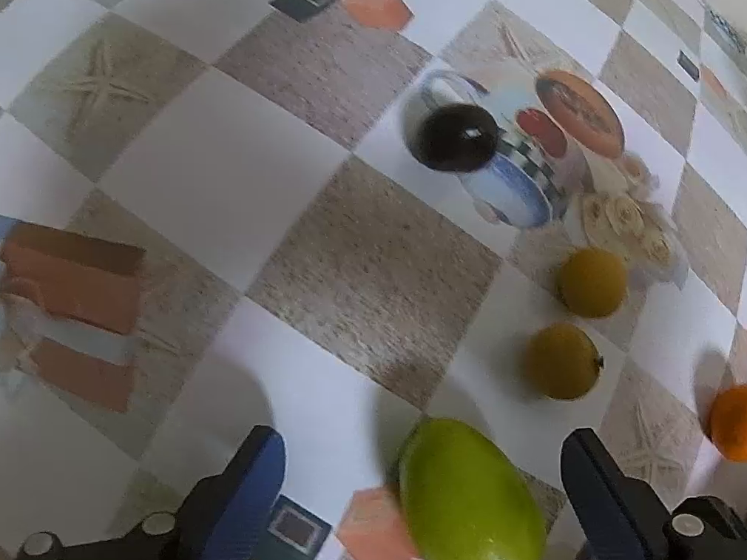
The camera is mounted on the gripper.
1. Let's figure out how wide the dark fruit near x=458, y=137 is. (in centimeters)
2.8 cm.
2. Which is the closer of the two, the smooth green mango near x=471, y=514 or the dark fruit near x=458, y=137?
The smooth green mango.
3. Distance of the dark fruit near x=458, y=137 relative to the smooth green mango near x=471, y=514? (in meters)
0.113 m.
